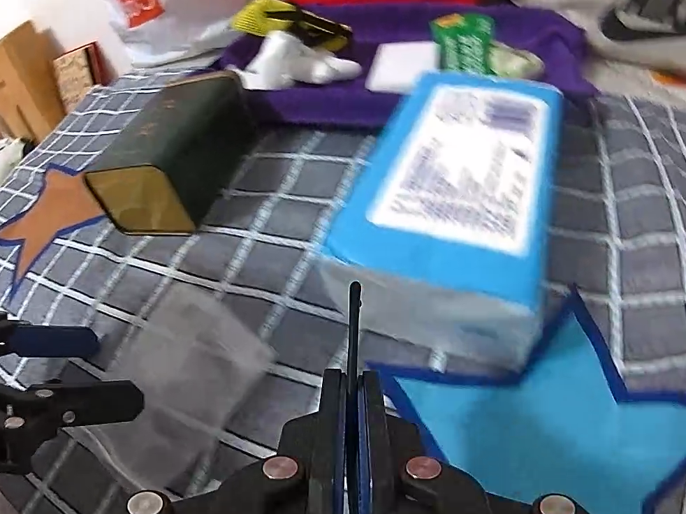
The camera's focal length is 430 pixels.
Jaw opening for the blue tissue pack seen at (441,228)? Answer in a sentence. Edge to edge, the blue tissue pack seen at (441,228) spans 8.5 cm.
